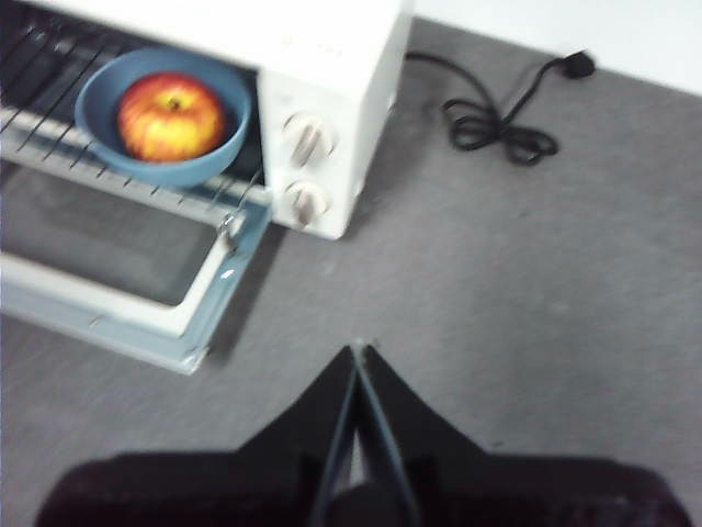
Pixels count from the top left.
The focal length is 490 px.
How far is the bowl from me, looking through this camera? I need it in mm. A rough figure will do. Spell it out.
three hundred seventy-seven millimetres
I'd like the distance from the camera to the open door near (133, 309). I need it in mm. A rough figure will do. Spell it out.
three hundred ninety-five millimetres
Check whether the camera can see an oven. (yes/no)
yes
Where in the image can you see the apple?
(170, 115)
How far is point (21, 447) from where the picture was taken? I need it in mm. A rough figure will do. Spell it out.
three hundred sixty-eight millimetres
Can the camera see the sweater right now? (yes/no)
no
